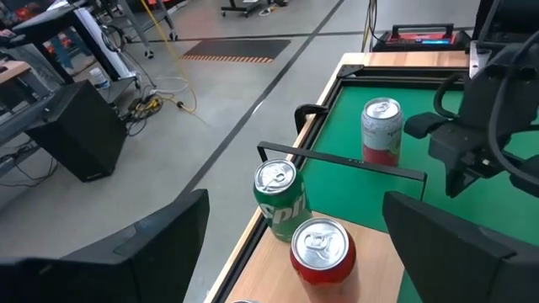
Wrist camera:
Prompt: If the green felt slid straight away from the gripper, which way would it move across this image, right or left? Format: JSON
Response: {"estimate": "right"}

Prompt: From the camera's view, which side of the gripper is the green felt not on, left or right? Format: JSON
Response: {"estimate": "left"}

